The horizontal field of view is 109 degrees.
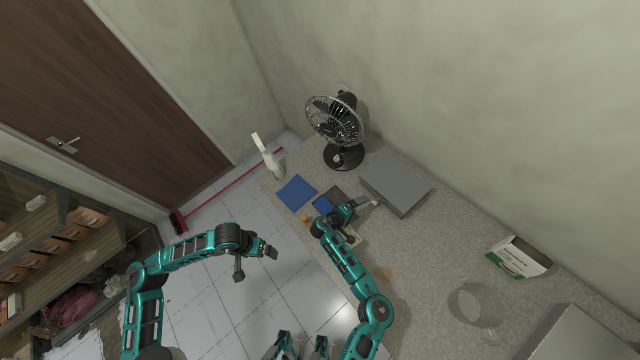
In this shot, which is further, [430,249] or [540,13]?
[430,249]

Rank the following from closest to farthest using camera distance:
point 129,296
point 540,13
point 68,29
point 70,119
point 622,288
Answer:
point 540,13, point 129,296, point 622,288, point 68,29, point 70,119

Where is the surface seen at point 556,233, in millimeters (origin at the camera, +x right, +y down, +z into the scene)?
(729, 165, 715)

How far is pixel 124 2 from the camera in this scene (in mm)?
1240

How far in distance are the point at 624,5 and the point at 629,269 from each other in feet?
2.164

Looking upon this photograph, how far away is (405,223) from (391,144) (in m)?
0.396

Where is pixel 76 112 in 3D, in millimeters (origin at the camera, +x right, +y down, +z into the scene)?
(-1510, -419, 1438)

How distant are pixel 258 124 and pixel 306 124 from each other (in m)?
0.587

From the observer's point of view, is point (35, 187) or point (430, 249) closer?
point (430, 249)

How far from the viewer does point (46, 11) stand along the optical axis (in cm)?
113.7

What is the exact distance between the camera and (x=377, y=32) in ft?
2.507

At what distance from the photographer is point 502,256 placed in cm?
75.7

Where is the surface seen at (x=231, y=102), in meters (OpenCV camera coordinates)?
(-0.755, -0.661, 1.978)

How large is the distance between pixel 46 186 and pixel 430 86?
2280 millimetres

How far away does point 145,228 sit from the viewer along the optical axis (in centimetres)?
222.7

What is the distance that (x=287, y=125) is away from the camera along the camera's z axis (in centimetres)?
252.1

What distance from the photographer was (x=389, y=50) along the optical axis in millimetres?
773

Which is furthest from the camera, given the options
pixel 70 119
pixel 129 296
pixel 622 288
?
pixel 70 119

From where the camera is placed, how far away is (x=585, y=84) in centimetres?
44.9

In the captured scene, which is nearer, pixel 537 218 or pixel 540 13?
pixel 540 13

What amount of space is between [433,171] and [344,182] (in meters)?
0.390

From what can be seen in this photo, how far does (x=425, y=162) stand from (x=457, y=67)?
0.453m

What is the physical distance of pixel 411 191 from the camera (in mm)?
925
